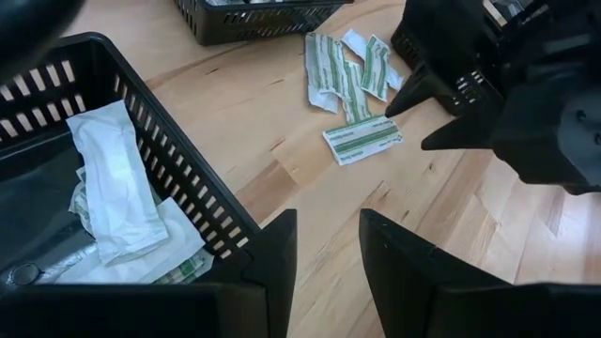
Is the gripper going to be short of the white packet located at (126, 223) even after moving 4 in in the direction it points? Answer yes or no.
no
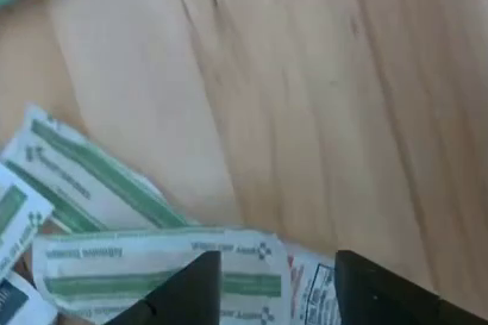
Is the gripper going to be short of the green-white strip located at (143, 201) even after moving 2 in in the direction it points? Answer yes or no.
no
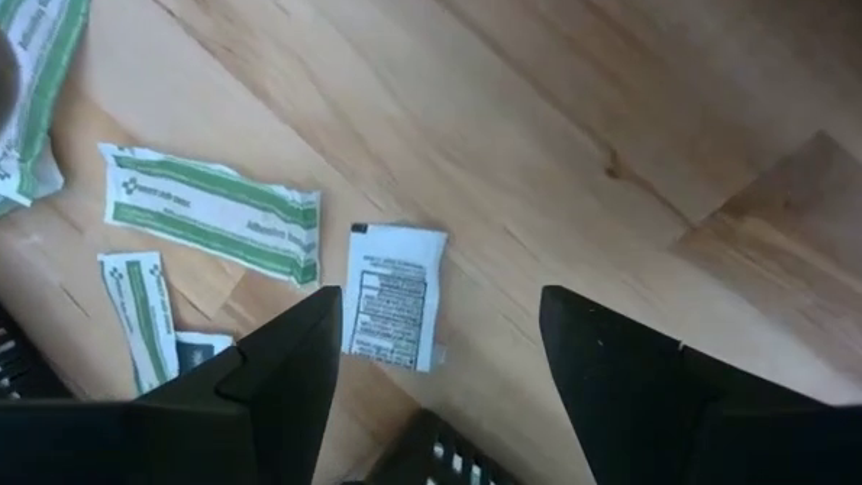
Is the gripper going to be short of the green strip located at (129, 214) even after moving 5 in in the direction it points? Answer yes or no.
no
